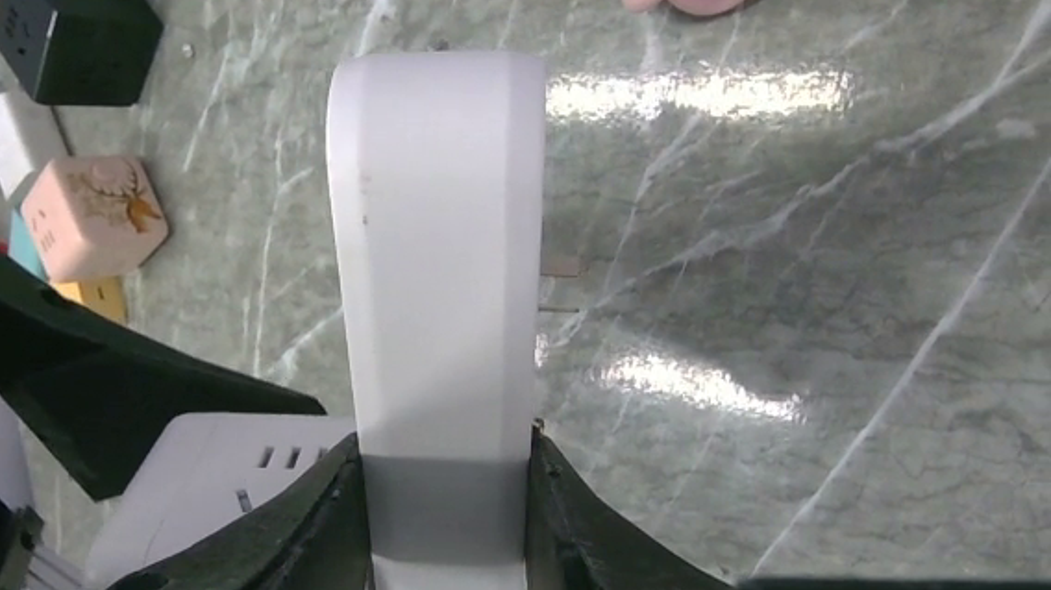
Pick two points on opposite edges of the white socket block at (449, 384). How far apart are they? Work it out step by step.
Real span ~ 3.0 cm
Edges: (352, 384), (531, 384)
Span in pixels = 531 - 352 = 179 px
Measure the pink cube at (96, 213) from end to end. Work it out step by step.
Real span ~ 7.3 cm
Edges: (34, 239), (153, 191)
Span in pixels = sqrt((153 - 34)**2 + (239 - 191)**2) = 128 px
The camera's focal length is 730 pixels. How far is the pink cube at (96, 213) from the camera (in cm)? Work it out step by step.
Depth = focal length * real span / span in pixels = 730 * 7.3 / 128 = 41.6 cm
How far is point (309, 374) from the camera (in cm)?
40.1
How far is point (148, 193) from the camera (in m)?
0.438
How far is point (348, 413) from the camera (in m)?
0.390
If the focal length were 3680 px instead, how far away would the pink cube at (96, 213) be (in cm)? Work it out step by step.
Depth = focal length * real span / span in pixels = 3680 * 7.3 / 128 = 209.9 cm
